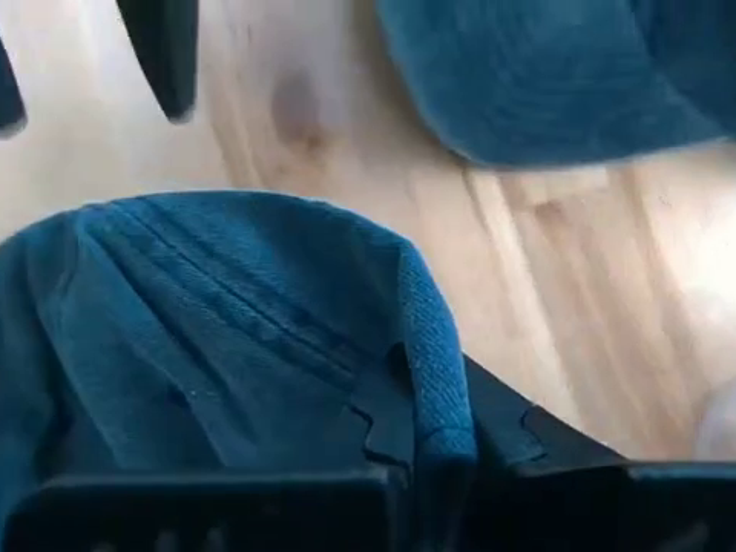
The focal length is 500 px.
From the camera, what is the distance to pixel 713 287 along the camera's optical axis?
0.623 feet

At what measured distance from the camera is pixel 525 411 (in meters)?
0.072

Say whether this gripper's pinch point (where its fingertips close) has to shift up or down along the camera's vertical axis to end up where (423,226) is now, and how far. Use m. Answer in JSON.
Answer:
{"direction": "up", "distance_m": 0.037}

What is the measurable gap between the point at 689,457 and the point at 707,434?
0.011 metres

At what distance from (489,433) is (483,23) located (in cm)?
13.0

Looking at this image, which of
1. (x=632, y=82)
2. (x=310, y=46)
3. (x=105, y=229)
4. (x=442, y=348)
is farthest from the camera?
(x=310, y=46)

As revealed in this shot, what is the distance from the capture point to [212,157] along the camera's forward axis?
179 mm

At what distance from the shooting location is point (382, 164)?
0.185 meters

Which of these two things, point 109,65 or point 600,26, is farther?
point 109,65

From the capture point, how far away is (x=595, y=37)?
155mm

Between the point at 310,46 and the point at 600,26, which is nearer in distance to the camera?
the point at 600,26

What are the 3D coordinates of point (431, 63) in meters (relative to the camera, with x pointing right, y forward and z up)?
(0.020, 0.156, 0.067)

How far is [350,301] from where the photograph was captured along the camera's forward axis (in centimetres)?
12.7

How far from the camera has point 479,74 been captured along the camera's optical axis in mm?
159

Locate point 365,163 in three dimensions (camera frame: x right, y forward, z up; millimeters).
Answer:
(-1, 184, 42)

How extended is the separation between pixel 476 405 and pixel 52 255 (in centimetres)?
13.0

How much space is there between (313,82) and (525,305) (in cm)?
11.5

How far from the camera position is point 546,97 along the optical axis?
16.7 cm

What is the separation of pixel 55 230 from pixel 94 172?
3.8 centimetres

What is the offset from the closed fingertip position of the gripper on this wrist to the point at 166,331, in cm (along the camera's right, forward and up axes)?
(-6.8, 2.7, 0.3)

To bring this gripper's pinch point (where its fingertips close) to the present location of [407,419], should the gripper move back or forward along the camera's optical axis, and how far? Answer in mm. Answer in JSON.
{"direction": "back", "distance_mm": 39}

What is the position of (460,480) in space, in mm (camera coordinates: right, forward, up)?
(13, 71, -30)

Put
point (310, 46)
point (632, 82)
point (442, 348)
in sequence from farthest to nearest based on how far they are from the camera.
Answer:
point (310, 46) → point (632, 82) → point (442, 348)

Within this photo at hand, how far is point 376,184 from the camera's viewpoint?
7.22 inches

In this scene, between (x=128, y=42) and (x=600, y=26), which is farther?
(x=128, y=42)

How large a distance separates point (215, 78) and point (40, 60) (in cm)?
6.1

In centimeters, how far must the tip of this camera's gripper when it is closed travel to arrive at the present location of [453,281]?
7.6
